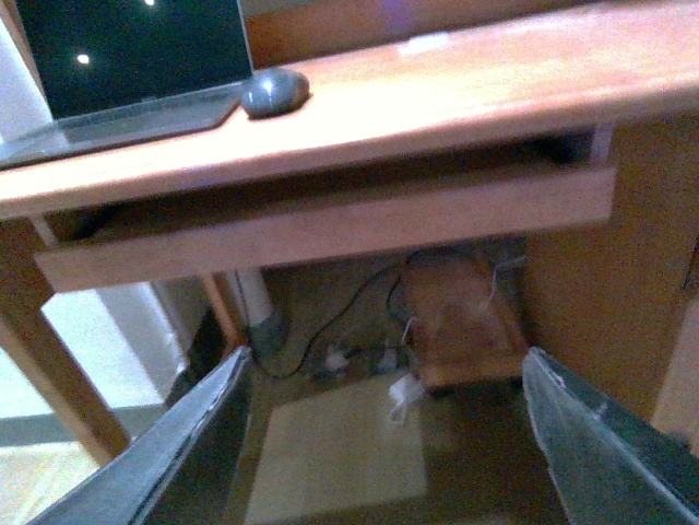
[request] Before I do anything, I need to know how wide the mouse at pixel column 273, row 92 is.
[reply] 6.9 cm.
